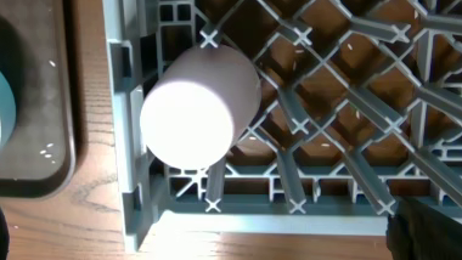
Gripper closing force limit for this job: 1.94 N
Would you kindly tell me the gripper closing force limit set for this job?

1.94 N

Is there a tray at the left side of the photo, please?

Yes, there is.

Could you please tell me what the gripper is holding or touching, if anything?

Nothing that can be clearly seen.

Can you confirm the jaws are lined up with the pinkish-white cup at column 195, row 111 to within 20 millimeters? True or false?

false

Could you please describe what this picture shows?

A pale, rounded cup-like object lies on its side in a light-coloured rack with criss-cross slats, on a wood-grain surface beside a brownish-grey tray.

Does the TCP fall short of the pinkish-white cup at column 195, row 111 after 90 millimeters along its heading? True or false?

true

